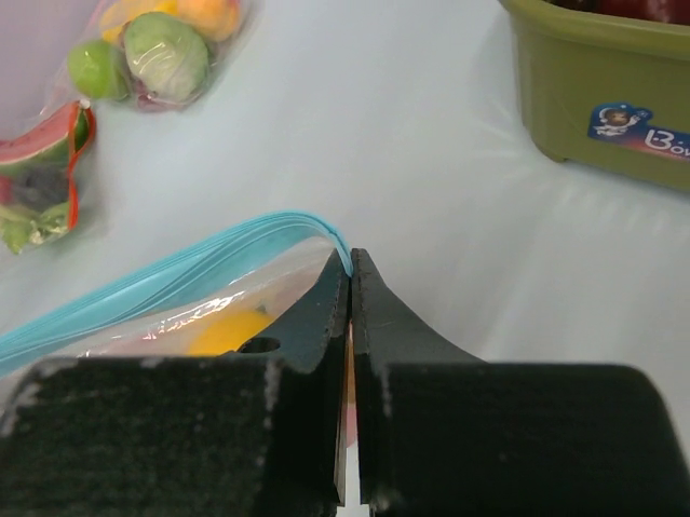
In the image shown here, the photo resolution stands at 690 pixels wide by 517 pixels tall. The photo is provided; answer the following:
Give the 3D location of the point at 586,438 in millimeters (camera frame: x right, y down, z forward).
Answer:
(22, 16, 38)

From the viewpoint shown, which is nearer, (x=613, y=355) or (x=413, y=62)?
(x=613, y=355)

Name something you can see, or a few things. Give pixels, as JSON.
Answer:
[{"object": "bag", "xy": [194, 296]}, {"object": "strip", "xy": [342, 246]}]

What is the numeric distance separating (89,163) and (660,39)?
0.71 metres

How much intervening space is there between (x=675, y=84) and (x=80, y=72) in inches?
28.76

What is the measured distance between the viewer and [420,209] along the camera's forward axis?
408 mm

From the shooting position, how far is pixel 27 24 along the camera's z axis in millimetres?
619

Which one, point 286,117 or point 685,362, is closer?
point 685,362

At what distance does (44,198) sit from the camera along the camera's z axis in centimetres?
61.6

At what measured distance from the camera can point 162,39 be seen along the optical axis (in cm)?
55.4

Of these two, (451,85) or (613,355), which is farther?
(451,85)

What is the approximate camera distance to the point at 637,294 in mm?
313

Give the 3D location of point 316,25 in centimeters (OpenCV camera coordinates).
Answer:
(-4.0, -33.1, 58.4)

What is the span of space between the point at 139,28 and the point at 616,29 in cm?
58.4

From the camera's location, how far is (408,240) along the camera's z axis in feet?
1.31

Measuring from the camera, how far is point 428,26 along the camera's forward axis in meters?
0.51

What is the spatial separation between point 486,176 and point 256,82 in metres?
0.35

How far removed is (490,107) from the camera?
1.414 ft
